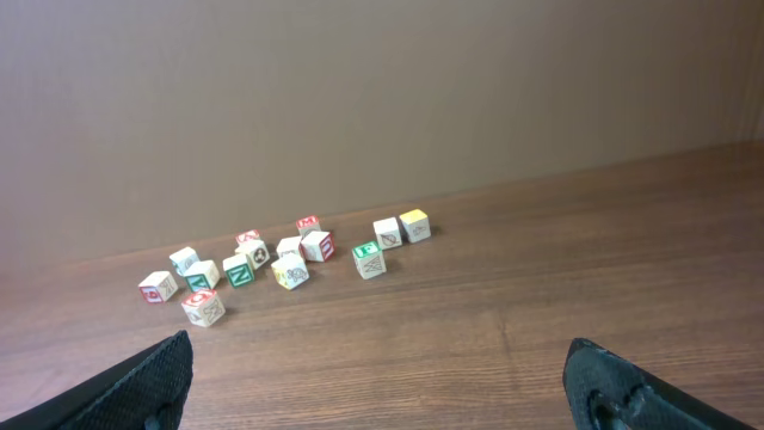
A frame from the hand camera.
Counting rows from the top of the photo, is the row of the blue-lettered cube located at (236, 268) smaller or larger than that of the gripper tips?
smaller
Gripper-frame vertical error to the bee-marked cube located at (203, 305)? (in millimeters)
201 down
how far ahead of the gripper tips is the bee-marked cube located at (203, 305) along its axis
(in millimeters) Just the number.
278
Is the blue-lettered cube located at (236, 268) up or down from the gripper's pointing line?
down
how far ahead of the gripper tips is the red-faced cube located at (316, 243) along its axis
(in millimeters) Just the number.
373
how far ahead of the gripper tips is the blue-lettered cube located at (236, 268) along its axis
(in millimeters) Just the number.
356
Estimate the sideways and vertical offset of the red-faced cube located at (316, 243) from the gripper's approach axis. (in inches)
3.3 left and 6.8 down
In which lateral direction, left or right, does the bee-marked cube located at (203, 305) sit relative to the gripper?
left
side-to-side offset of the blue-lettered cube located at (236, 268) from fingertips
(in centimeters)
18.7 left
